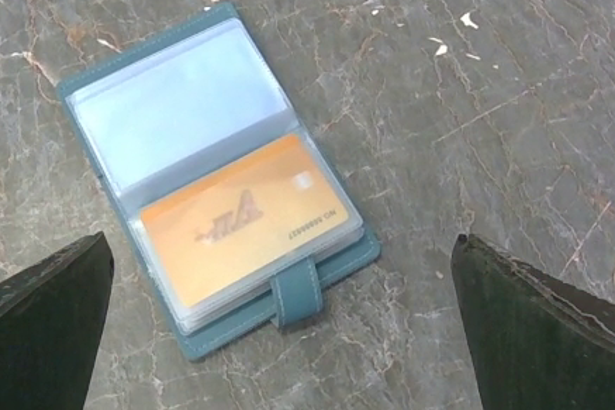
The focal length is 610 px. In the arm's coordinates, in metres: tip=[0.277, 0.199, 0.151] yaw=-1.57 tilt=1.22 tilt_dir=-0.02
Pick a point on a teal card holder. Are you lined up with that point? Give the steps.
Teal card holder: at (283, 303)
Spot straight below the gripper: (268, 312)
Error right in the picture ≈ 0.007 m
Error up in the picture ≈ 0.002 m
Picture right, in the arm's axes = (cos(yaw), sin(yaw)) = (cos(-1.57), sin(-1.57)) = (0.001, -1.000)
Picture up, in the arm's axes = (-sin(yaw), cos(yaw)) = (1.000, 0.001)
Move = error right × picture right + error up × picture up = 0.007 × (0.001, -1.000) + 0.002 × (1.000, 0.001) = (0.002, -0.007) m
Target = tip + move = (0.277, 0.199) + (0.002, -0.007) = (0.279, 0.192) m
Distance to move = √(0.002² + (-0.007)²) = 0.007 m
Lined up (within 0.02 m)? 0.007 < 0.02, so yes
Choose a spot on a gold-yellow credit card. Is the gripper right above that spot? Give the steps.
Gold-yellow credit card: at (262, 205)
Spot straight below the gripper: (268, 312)
Error right in the picture ≈ -0.003 m
Error up in the picture ≈ 0.048 m
Picture right, in the arm's axes = (cos(yaw), sin(yaw)) = (cos(-1.57), sin(-1.57)) = (0.001, -1.000)
Picture up, in the arm's axes = (-sin(yaw), cos(yaw)) = (1.000, 0.001)
Move = error right × picture right + error up × picture up = -0.003 × (0.001, -1.000) + 0.048 × (1.000, 0.001) = (0.048, 0.003) m
Target = tip + move = (0.277, 0.199) + (0.048, 0.003) = (0.325, 0.202) m
Distance to move = √(0.048² + 0.003²) = 0.048 m
Lined up (within 0.02 m)? 0.048 ≥ 0.02, so no
